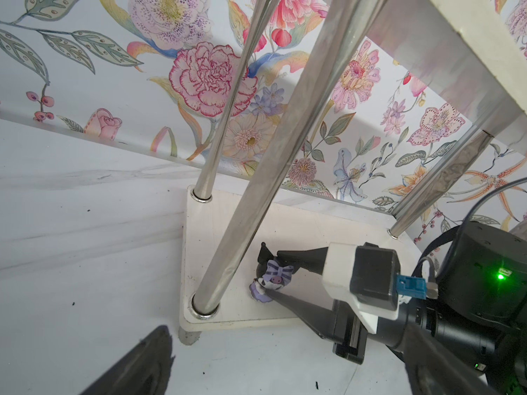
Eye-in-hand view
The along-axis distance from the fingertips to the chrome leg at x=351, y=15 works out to 3 inches.
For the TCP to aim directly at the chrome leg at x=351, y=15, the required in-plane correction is 1 inch right and 4 inches up.
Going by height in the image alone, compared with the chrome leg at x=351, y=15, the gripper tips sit lower.
